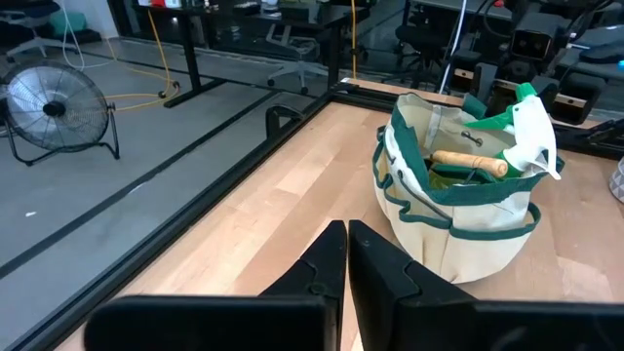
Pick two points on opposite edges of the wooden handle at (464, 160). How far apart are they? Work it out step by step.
Real size ≈ 7.9 cm
Opposite edges: (433, 154), (507, 169)
Apparent size = √((507 − 433)² + (169 − 154)²) = 76 px
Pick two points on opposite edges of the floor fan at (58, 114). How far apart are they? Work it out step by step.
Real size ≈ 52.8 cm
Opposite edges: (55, 61), (61, 151)
Apparent size = √((61 − 55)² + (151 − 61)²) = 90 px
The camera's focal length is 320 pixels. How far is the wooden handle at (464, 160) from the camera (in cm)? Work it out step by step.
Distance from the camera = focal length × real size / apparent size = 320 × 7.9 / 76 = 33.3 cm
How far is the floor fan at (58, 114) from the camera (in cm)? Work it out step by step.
Distance from the camera = focal length × real size / apparent size = 320 × 52.8 / 90 = 187.7 cm
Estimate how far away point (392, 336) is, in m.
0.062
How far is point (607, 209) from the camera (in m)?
0.451
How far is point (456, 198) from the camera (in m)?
0.263
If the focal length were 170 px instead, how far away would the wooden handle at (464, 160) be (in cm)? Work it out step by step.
Distance from the camera = focal length × real size / apparent size = 170 × 7.9 / 76 = 17.7 cm
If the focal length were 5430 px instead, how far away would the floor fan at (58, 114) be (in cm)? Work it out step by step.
Distance from the camera = focal length × real size / apparent size = 5430 × 52.8 / 90 = 3185.6 cm
